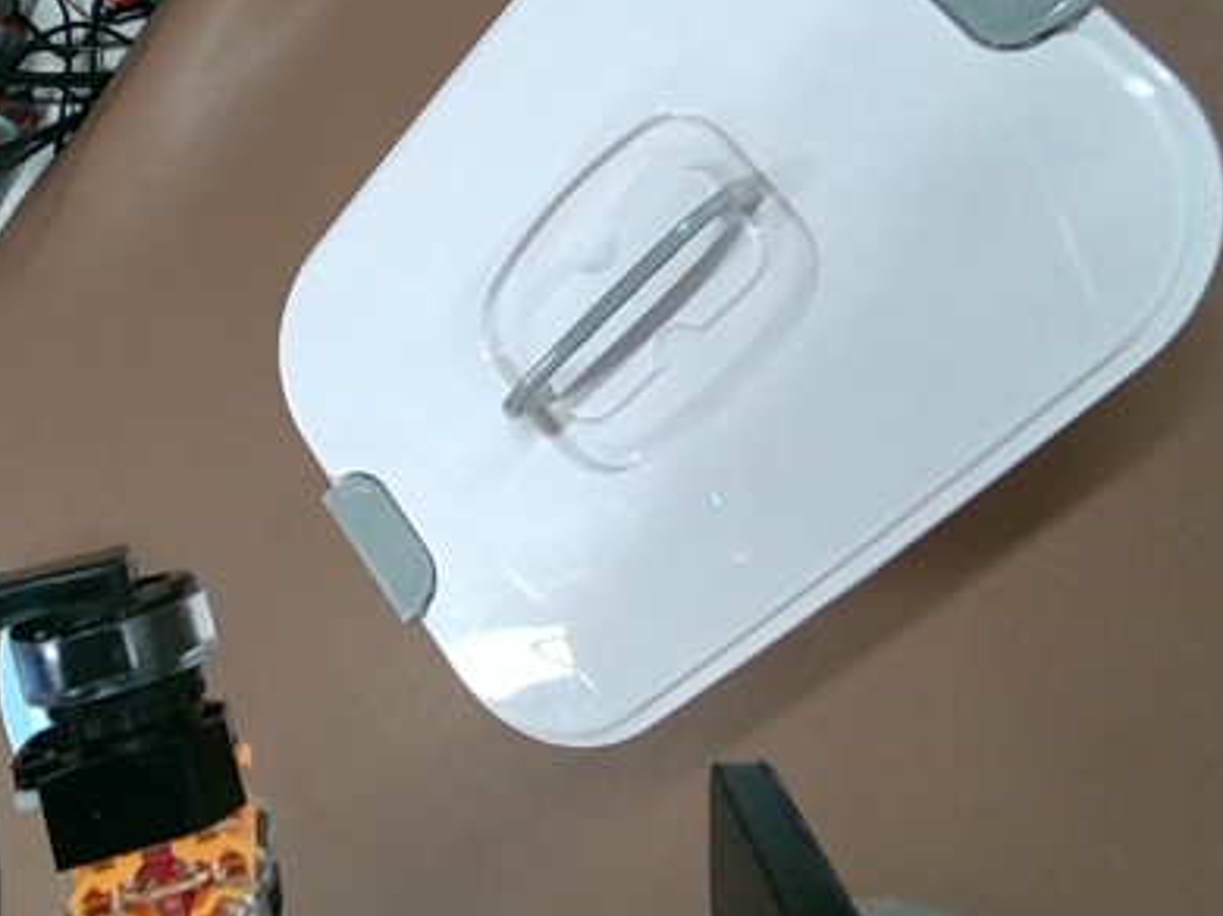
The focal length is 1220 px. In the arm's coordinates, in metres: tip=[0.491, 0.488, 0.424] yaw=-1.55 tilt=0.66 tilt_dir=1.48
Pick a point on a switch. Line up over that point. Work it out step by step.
Switch: pixel (155, 839)
Where the gripper would land: (918, 499)
Gap right in the image ≈ -0.040 m
Gap up in the image ≈ -0.017 m
Image right, in the arm's axes = (cos(yaw), sin(yaw)) = (cos(-1.55), sin(-1.55)) = (0.021, -1.000)
Image up, in the arm's axes = (-sin(yaw), cos(yaw)) = (1.000, 0.021)
Move = gap right × image right + gap up × image up = -0.040 × (0.021, -1.000) + (-0.017) × (1.000, 0.021) = (-0.018, 0.040) m
Target = tip + move = (0.491, 0.488) + (-0.018, 0.040) = (0.473, 0.528) m
Length of the move = √((-0.018)² + 0.040²) = 0.044 m
Already lined up (within 0.02 m)? 0.044 ≥ 0.02, so no
